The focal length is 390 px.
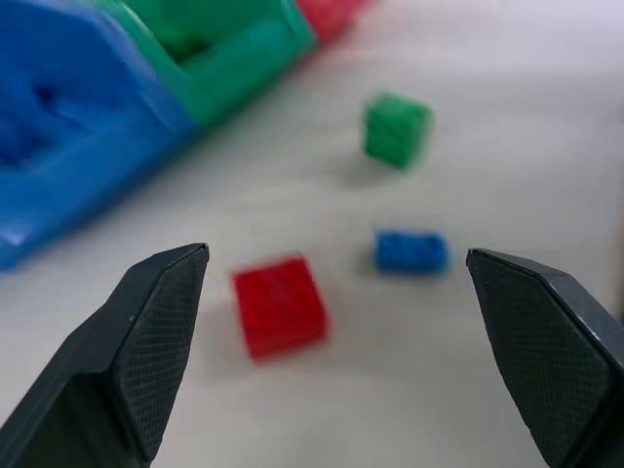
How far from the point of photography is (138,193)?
0.217 m

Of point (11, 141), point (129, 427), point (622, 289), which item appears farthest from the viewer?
point (11, 141)

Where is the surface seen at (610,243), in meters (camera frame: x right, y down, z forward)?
(0.134, 0.003, 0.170)

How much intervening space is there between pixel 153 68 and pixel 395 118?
129 millimetres

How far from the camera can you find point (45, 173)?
0.549ft

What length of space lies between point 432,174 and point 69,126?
220 mm

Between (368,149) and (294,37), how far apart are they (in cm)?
10.2

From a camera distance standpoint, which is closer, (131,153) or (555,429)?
(555,429)

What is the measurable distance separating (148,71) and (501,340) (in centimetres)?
19.9

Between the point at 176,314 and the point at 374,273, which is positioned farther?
the point at 374,273

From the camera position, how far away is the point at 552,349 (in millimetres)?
68

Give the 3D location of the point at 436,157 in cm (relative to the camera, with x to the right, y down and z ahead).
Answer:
(7.2, -4.5, 22.3)

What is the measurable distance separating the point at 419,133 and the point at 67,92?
22.3 cm

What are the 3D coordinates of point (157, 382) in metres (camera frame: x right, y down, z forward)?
(-0.028, 0.027, 0.069)

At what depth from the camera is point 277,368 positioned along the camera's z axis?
142 mm

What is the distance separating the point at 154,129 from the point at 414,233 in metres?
0.141

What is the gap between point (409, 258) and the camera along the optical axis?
16.9 cm

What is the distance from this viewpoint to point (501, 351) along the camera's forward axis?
85mm

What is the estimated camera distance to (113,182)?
0.184m

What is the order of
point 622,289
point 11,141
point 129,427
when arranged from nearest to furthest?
point 129,427
point 622,289
point 11,141

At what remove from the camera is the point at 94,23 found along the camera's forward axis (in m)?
0.185

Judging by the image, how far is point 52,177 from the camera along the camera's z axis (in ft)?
0.554

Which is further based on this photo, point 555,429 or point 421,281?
point 421,281
